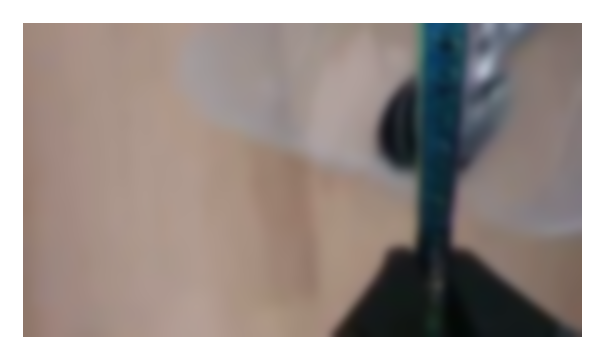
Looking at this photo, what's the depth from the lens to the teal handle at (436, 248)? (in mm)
97 millimetres
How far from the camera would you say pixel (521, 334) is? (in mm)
70 millimetres
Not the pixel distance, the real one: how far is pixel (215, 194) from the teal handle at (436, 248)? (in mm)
181 millimetres
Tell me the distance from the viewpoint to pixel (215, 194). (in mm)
269 millimetres
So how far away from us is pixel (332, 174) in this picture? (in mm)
258 millimetres
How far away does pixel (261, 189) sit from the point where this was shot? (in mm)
264 millimetres
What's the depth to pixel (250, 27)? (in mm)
274 millimetres
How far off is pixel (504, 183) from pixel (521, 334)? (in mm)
180 millimetres
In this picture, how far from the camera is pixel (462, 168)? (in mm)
245 millimetres
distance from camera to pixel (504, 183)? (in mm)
240 millimetres
